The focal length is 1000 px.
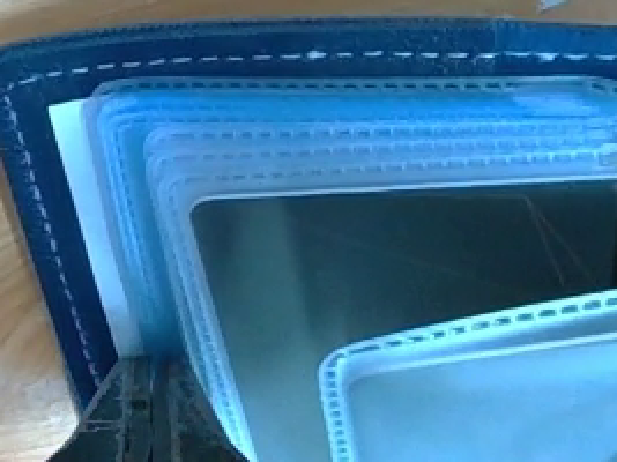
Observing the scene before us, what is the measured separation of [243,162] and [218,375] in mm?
31

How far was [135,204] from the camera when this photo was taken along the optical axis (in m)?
0.12

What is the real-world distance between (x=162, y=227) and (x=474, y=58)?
1.73 inches

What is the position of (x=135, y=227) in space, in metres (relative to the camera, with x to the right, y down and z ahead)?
(-0.023, 0.000, 0.127)

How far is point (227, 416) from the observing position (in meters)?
0.14

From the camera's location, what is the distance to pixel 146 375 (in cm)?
13.0

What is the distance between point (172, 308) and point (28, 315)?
2.1cm

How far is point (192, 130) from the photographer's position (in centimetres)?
12.2

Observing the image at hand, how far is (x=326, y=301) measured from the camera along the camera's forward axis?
13.3cm

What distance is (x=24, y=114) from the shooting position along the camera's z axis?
0.386 feet

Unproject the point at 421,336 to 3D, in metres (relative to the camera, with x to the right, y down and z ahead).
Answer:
(0.013, 0.012, 0.120)

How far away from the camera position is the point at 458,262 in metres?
0.13

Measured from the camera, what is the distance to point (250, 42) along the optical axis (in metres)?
0.12

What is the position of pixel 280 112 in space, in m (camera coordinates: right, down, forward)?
(-0.004, -0.014, 0.124)

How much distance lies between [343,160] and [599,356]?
0.122 feet

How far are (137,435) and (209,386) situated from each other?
0.03 metres

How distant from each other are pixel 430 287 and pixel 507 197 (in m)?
0.01

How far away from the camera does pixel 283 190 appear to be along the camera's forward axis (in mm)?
126
